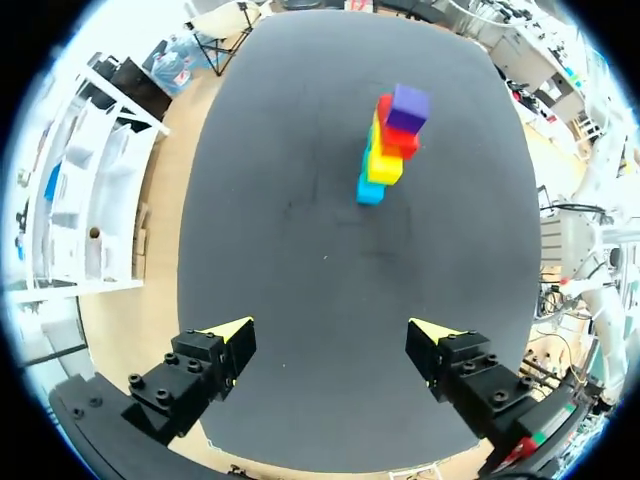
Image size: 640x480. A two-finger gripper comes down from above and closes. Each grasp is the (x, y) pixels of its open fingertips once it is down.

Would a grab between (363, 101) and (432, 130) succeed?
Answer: Yes

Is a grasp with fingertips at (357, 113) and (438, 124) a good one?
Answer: Yes

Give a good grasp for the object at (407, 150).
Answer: [[361, 119], [434, 133]]

